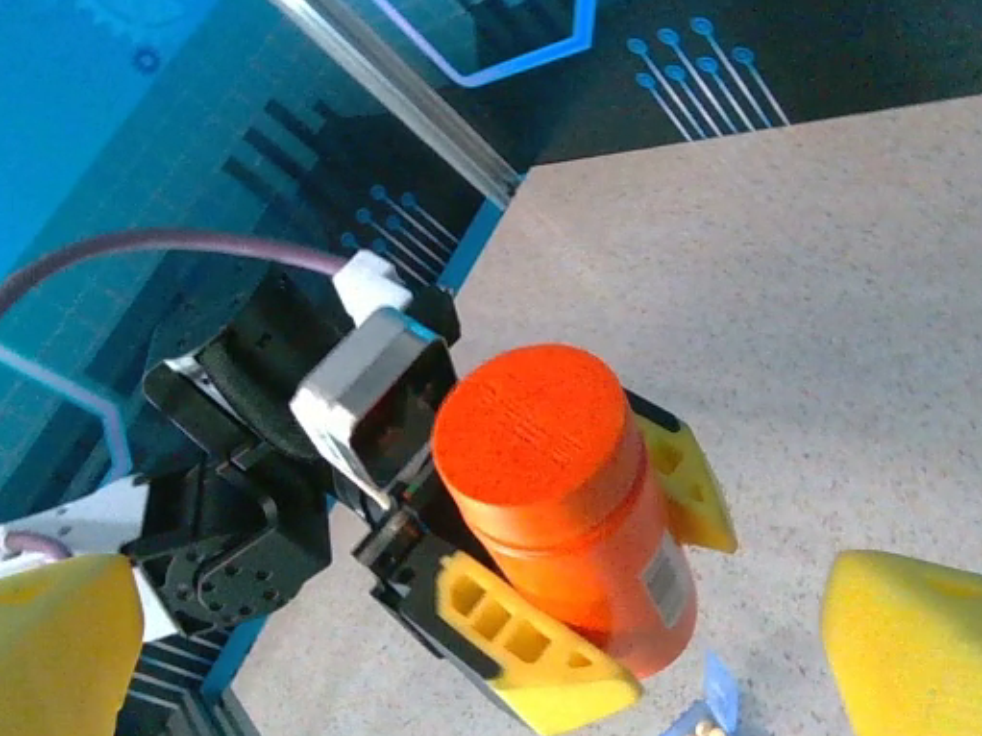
How wide should I open the fingers to get around the orange bottle at <535, 442>? Use a full sentence. -> The orange bottle at <535, 442> is roughly 46 mm across.
Guess how far the orange bottle at <535, 442> is from the lens. Use a full sentence. -> In camera coordinates, the orange bottle at <535, 442> has a depth of 184 mm.
